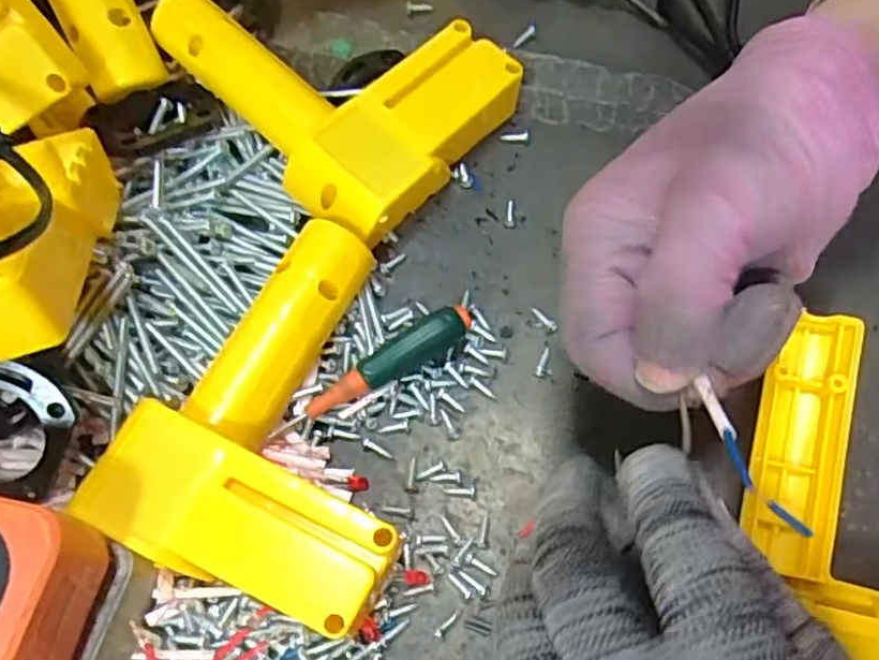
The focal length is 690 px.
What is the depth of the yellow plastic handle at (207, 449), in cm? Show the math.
Edge pixels: (357, 236), (157, 567)
Actual span: about 15.0 cm
Span in the image = sqrt((357 - 157)^2 + (567 - 236)^2) = 387 px
Distance from the camera = focal length * actual span / span in the image = 690 * 15.0 / 387 = 26.7 cm
